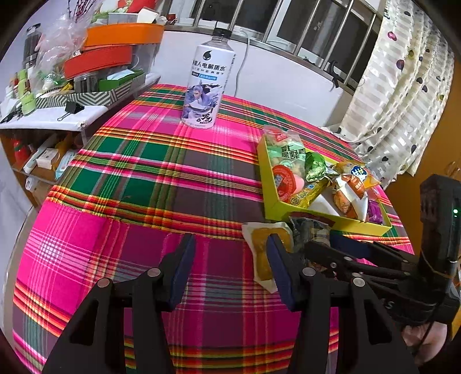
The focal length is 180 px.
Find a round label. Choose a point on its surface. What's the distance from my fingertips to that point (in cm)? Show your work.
Where the fingertips would meet: at (228, 239), depth ≈ 13.1 cm
Round label: at (284, 178), depth ≈ 20.9 cm
Ahead = object depth - fingertip depth = 20.9 - 13.1 = 7.8 cm
Right of the fingertips ≈ 6.7 cm
Down from the fingertips ≈ -5.3 cm
Distance = √(ahead² + right² + down²) = √(7.8² + 6.7² + (-5.3)²) = 11.6 cm
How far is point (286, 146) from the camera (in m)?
0.246
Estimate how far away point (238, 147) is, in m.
0.294
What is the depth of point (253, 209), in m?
0.211
